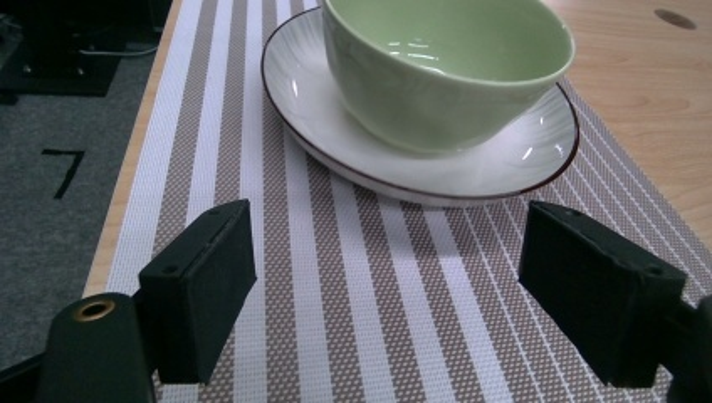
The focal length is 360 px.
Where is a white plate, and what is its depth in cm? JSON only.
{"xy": [477, 175], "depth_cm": 19.9}
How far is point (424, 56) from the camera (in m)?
0.229
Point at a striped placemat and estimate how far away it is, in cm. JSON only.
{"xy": [392, 314], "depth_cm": 14.9}
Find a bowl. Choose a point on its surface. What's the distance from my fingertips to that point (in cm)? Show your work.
Where the fingertips would meet: at (389, 222), depth ≈ 11.2 cm
Bowl: at (492, 56), depth ≈ 21.1 cm
Forward = object depth - fingertip depth = 21.1 - 11.2 = 9.9 cm
Right of the fingertips ≈ 7.0 cm
Down from the fingertips ≈ -9.1 cm
Distance = √(forward² + right² + down²) = √(9.9² + 7.0² + (-9.1)²) = 15.2 cm
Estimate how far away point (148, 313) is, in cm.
6.2
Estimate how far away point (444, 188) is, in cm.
19.0
